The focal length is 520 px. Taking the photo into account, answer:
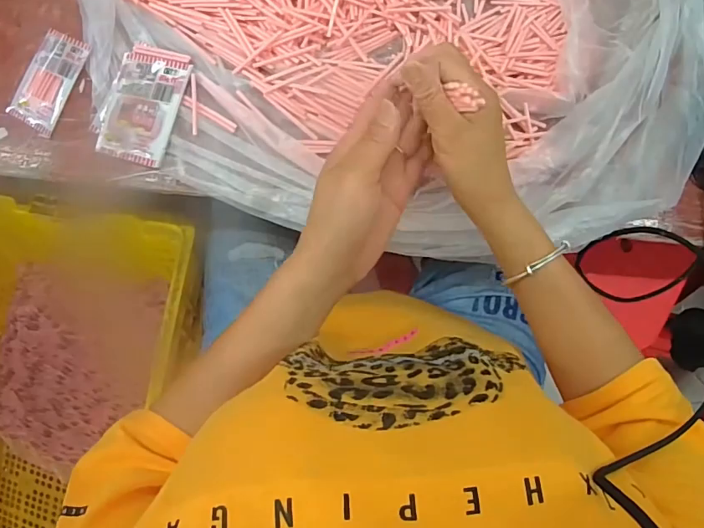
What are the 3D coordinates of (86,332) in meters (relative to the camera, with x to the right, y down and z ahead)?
(-0.427, 0.119, 0.749)

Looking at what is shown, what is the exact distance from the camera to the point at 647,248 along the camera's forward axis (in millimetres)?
703

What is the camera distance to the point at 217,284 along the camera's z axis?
0.574 meters

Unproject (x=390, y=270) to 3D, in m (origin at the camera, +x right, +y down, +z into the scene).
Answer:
(0.065, 0.011, 0.873)

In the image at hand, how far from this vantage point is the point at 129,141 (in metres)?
0.429

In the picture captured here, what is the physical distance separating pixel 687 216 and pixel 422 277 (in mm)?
332

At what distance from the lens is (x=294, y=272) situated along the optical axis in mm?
338

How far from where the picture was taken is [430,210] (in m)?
0.430

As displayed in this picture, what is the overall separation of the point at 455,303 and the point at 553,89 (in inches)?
10.48

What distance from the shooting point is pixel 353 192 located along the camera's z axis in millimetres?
325

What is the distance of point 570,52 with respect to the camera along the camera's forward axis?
0.414 meters

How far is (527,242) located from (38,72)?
19.01 inches

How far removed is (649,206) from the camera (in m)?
0.403

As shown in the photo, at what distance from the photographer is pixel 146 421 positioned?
0.348 m

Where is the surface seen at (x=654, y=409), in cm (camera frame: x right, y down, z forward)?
(22.0, 11.1, 31.8)

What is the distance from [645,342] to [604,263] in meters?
0.157
